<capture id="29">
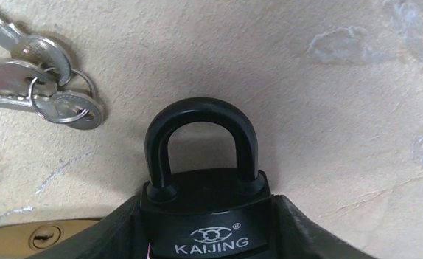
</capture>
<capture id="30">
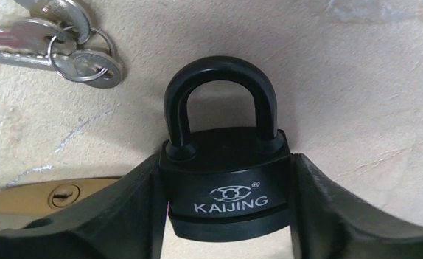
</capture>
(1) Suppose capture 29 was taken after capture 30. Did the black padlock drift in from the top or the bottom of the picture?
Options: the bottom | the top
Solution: the top
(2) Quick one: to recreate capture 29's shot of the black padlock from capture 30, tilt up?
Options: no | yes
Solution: yes
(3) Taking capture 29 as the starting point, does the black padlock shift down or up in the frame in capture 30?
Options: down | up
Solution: up
